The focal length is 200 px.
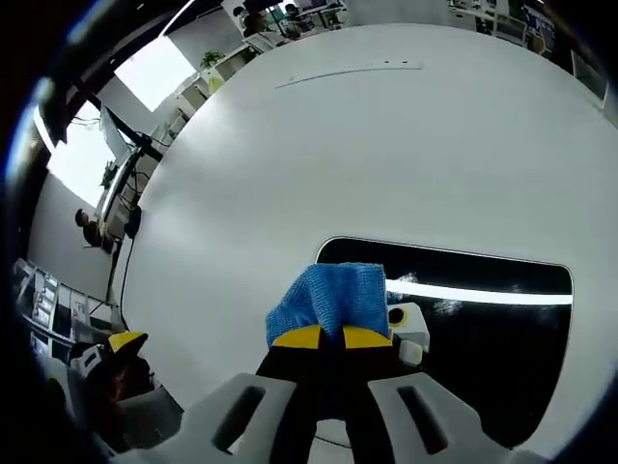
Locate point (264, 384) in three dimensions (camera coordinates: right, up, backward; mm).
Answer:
(-19, -51, -54)

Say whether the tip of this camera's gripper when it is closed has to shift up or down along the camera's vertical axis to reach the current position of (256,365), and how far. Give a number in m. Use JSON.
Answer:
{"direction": "down", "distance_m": 0.059}

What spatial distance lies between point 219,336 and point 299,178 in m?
0.184

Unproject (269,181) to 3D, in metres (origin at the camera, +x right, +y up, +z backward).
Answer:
(-0.058, 0.061, -0.221)

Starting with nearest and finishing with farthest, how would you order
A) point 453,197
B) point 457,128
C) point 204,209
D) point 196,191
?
point 453,197
point 457,128
point 204,209
point 196,191

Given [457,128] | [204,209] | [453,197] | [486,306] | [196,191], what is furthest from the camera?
[196,191]

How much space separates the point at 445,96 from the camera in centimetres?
19.0

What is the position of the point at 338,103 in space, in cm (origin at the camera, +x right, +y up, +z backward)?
(2.5, 18.5, -24.4)

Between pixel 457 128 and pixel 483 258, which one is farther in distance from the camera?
pixel 457 128

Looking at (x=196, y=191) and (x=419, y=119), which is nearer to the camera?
(x=419, y=119)

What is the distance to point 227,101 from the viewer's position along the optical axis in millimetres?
450

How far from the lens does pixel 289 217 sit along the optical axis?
19.1 cm

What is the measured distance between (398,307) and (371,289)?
0.023 meters

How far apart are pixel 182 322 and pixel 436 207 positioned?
298mm

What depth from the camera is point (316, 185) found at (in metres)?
0.195

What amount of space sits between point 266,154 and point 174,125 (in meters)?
4.983

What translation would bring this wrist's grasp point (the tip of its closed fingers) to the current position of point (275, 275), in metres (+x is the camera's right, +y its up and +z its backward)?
(-0.050, 0.020, -0.044)

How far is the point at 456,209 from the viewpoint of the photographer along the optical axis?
13.8cm

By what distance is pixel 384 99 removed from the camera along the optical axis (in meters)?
0.219

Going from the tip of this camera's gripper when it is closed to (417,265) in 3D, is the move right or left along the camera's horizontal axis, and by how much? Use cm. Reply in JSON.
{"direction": "right", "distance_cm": 5.7}

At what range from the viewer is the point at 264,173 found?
231mm

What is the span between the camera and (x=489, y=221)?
0.403 feet

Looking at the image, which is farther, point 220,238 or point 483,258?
point 220,238

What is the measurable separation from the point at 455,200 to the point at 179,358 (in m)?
0.346

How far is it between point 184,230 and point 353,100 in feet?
1.014

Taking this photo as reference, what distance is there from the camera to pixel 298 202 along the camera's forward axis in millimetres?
194

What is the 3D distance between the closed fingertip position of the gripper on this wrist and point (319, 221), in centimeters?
8.4
